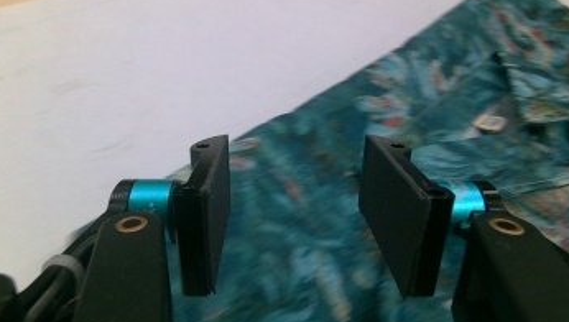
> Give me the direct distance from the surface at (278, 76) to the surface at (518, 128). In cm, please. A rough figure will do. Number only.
16
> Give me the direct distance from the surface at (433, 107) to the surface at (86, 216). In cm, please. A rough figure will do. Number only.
21
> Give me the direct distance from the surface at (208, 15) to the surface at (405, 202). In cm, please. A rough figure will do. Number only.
22
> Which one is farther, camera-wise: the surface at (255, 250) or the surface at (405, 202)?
surface at (255, 250)
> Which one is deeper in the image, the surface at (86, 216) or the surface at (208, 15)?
surface at (208, 15)
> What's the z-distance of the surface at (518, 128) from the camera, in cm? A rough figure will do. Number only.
24
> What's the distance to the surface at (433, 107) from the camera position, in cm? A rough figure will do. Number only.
24
